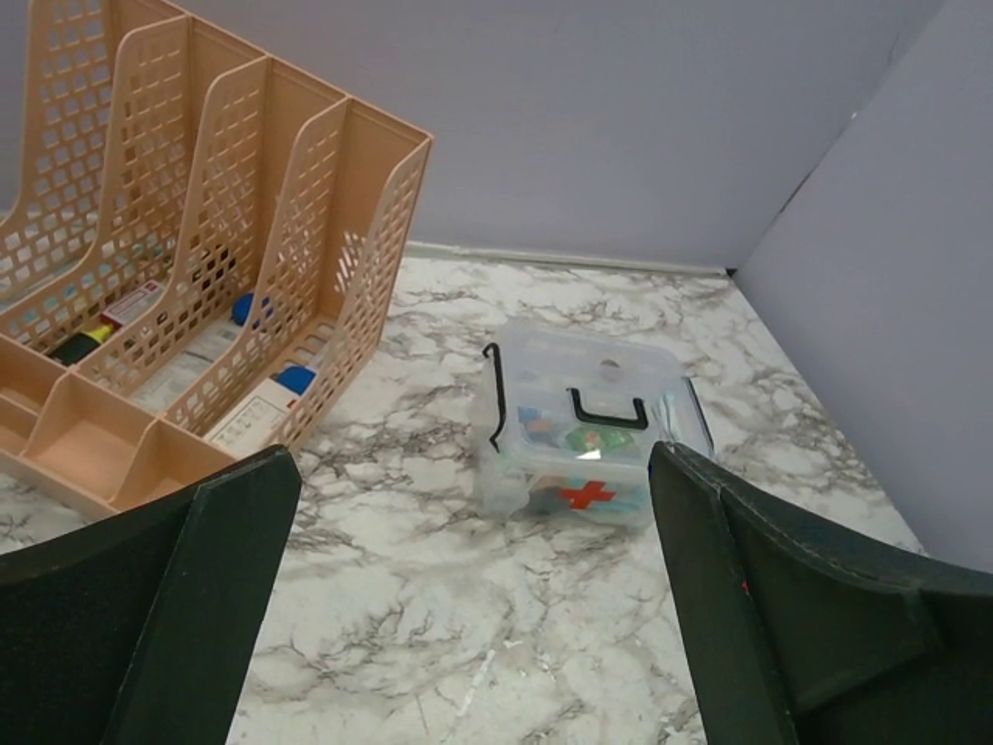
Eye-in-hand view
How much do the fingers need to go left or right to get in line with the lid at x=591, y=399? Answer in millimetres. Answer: That's 96 mm right.
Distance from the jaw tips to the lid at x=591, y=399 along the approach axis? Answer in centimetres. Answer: It's 28.1 cm.
